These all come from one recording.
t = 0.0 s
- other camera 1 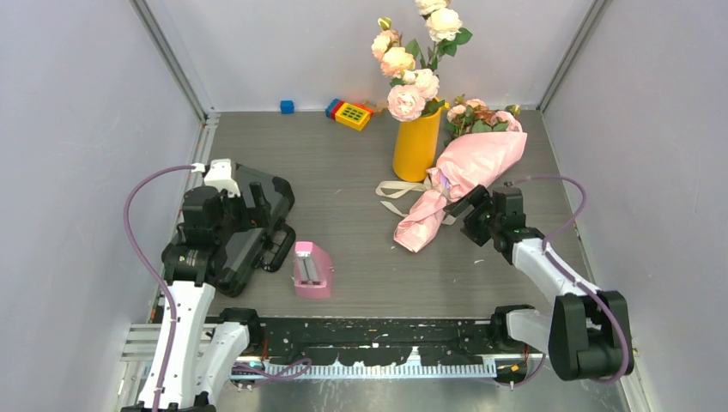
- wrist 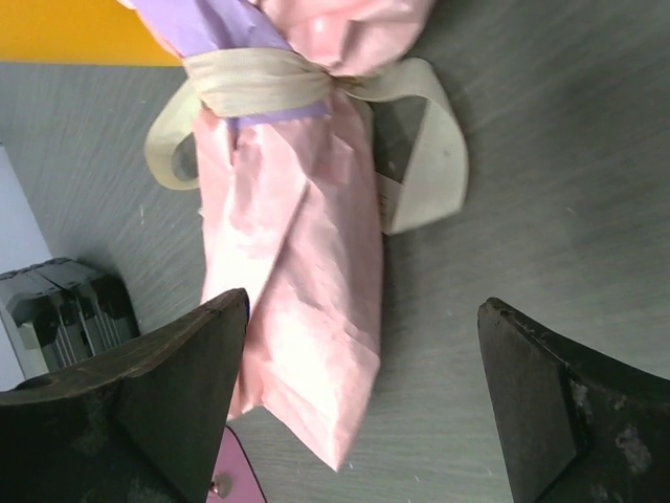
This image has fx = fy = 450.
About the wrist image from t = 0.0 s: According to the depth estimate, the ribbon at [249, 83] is 164 mm from the camera.
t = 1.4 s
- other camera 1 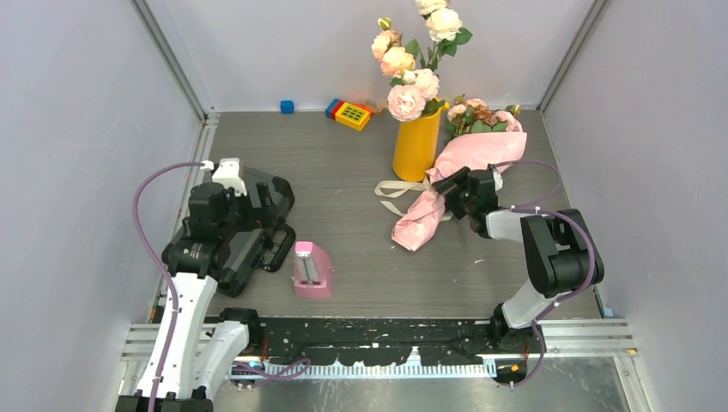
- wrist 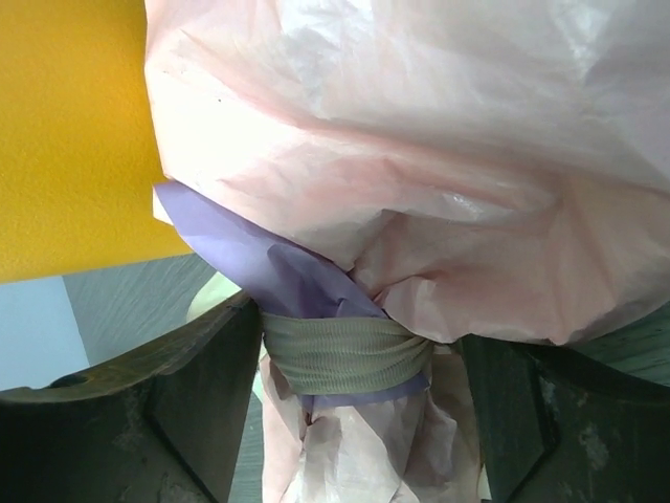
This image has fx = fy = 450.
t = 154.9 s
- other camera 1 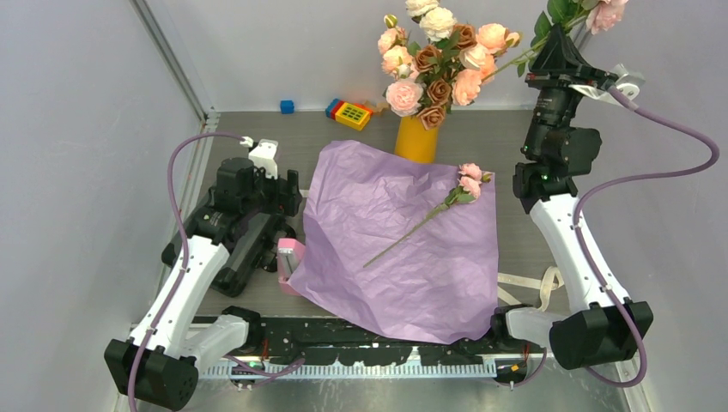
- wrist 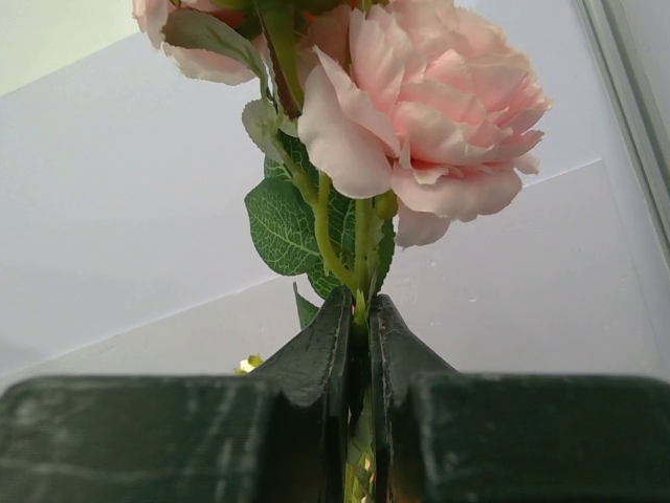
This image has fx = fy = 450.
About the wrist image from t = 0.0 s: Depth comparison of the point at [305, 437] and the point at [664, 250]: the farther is the point at [305, 437].
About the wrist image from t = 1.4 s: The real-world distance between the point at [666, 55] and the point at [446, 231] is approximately 52 mm.
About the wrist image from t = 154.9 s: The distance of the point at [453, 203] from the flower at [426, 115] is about 20 mm.
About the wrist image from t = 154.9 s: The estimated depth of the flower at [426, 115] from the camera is 92 mm.
